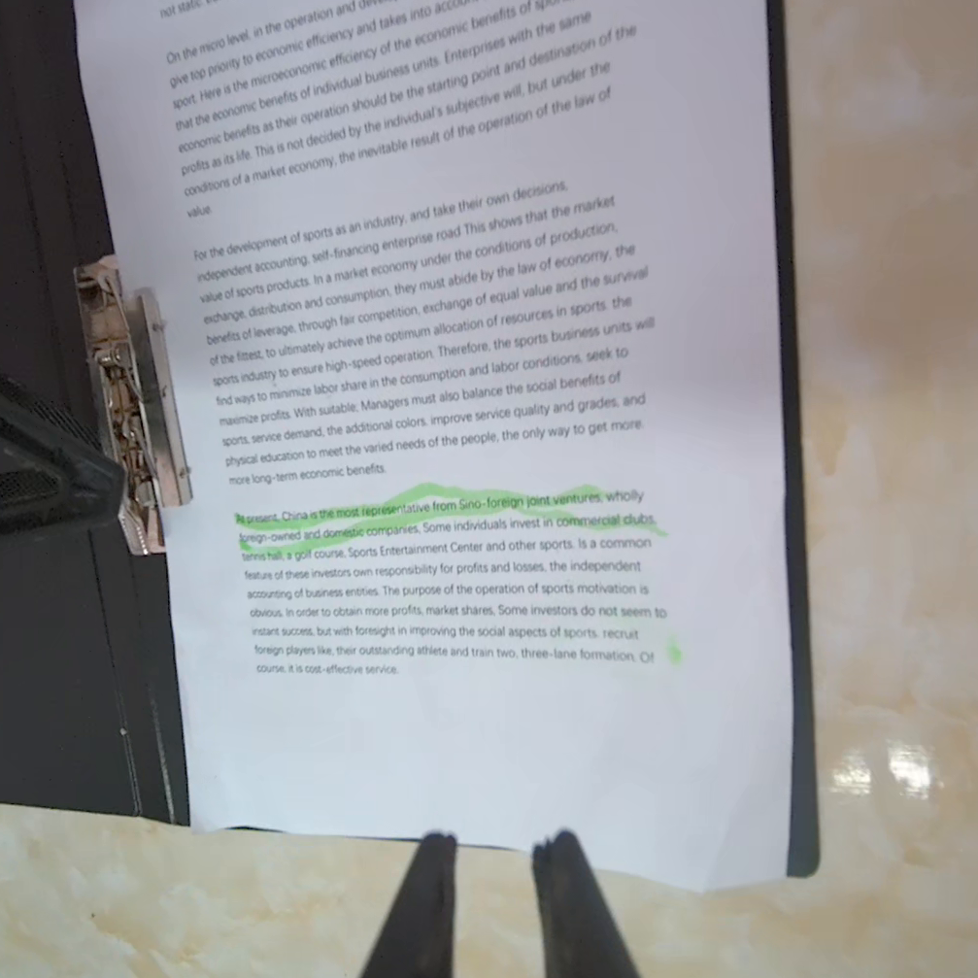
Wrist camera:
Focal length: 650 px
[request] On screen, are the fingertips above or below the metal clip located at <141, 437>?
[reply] below
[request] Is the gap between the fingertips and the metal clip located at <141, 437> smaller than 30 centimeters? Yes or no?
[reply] yes
